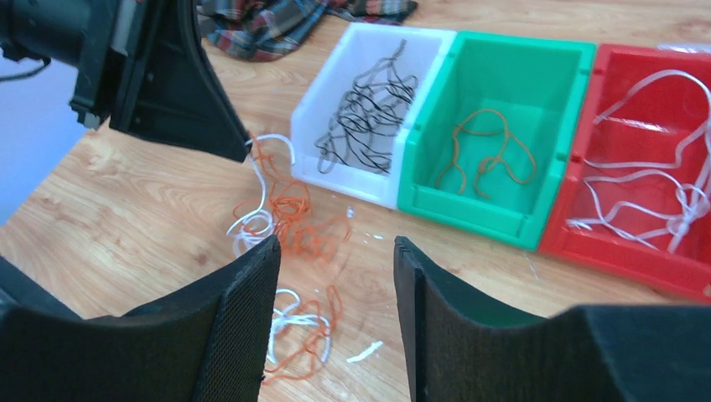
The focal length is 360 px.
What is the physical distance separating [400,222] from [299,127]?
0.14 m

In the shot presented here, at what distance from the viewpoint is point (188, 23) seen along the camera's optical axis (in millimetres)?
203

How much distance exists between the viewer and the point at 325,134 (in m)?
0.40

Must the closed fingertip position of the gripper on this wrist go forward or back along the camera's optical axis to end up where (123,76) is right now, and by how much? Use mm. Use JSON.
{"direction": "forward", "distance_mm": 55}

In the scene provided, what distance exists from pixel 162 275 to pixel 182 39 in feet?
0.94

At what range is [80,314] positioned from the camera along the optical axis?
1.325 ft

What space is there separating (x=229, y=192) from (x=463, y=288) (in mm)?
387

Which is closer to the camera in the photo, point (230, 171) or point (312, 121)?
point (312, 121)

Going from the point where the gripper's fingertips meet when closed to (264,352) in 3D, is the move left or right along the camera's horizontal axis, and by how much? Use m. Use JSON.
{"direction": "left", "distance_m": 0.023}

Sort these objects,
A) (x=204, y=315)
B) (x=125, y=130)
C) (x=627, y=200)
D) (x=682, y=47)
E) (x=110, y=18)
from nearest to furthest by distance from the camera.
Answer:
(x=204, y=315)
(x=110, y=18)
(x=125, y=130)
(x=627, y=200)
(x=682, y=47)

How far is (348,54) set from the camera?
39.5 cm

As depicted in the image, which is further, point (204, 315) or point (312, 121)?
point (312, 121)

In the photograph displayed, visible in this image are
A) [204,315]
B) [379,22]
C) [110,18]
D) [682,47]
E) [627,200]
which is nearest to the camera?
[204,315]

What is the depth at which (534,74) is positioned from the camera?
344mm

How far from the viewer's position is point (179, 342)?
0.198ft

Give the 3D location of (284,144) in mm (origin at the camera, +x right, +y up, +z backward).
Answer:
(-84, 68, -448)

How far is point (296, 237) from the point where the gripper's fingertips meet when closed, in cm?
23.9

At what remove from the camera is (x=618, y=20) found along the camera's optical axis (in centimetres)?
40.8

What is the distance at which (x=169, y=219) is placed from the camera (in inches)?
17.23

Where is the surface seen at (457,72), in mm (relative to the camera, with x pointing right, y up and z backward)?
(102, 122, -347)

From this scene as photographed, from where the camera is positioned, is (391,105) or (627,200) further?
(391,105)

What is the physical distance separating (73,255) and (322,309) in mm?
344

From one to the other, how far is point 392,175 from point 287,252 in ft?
0.46

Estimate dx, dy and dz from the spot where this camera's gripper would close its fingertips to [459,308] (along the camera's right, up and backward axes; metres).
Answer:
(0.028, -0.003, 0.075)

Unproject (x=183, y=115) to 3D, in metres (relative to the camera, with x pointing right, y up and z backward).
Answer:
(-0.110, 0.054, -0.233)

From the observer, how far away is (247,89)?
1.698ft

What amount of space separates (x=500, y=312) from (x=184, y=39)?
0.22 m
